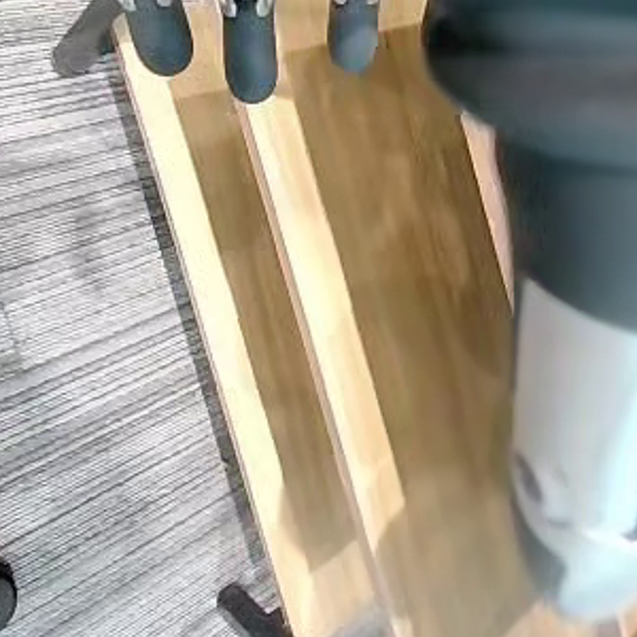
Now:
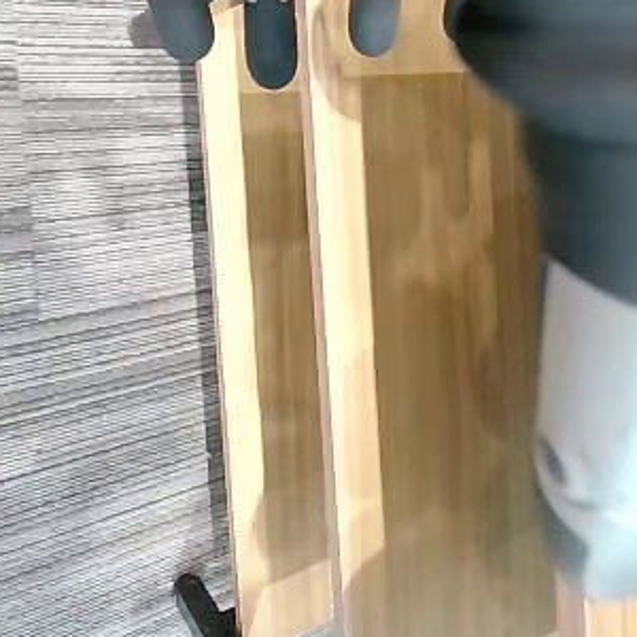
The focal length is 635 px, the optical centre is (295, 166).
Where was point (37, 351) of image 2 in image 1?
[28, 400]
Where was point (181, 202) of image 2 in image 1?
[142, 222]
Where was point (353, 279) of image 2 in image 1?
[315, 252]
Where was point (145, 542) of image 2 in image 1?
[179, 565]
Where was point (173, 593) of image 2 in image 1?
[218, 609]
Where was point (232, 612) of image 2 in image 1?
[279, 611]
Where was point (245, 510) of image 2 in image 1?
[270, 509]
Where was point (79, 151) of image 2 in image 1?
[27, 193]
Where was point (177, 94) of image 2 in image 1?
[114, 116]
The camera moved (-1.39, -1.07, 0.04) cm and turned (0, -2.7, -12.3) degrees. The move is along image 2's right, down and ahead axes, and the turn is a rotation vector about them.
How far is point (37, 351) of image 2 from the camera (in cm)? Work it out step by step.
Same point in image 1: (28, 400)
Lens distortion: small
Corrected for the turn = (28, 400) rotated by (0, 2.7, 12.3) degrees = (20, 337)
Disparity in x = 20 - 37 = -17 px
Pixels from centre = 20 - 295 = -275 px
Depth = (focal length * move right - pixels from centre * move ahead) / disparity = (635 * (-1.39) - (-275) * 0.04) / (-17) = (-882.65 - (-11)) / (-17) = -871.65 / (-17) = 51.3 cm
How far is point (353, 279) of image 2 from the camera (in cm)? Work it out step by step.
Same point in image 1: (315, 252)
Lens distortion: small
Corrected for the turn = (315, 252) rotated by (0, 2.7, 12.3) degrees = (326, 258)
Disparity in x = 326 - 353 = -27 px
Pixels from centre = 326 - 295 = 31 px
Depth = (focal length * move right - pixels from centre * move ahead) / disparity = (635 * (-1.39) - 31 * 0.04) / (-27) = (-882.65 - 1.24) / (-27) = -883.89 / (-27) = 32.7 cm
